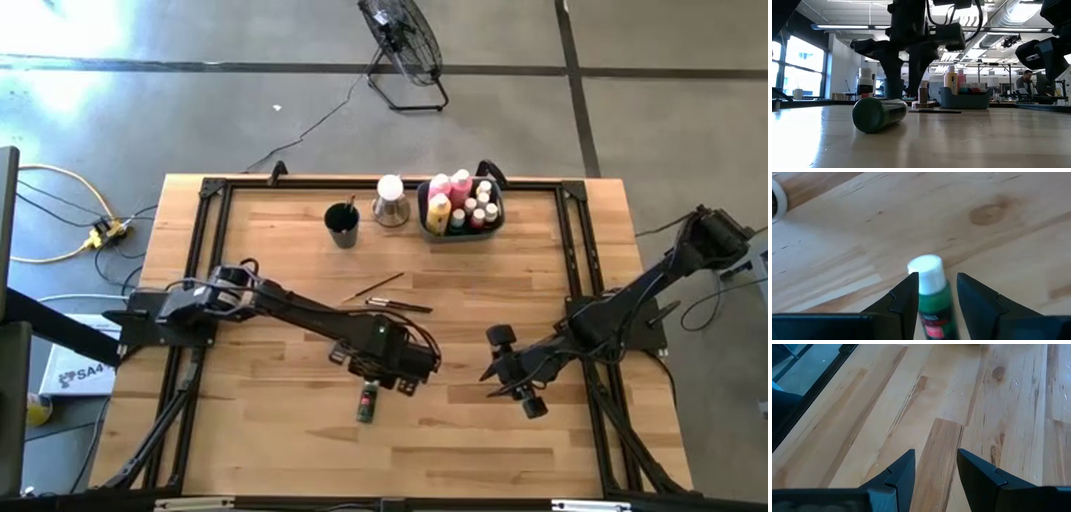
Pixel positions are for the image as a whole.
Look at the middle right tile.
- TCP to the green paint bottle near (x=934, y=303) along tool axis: 1 centimetre
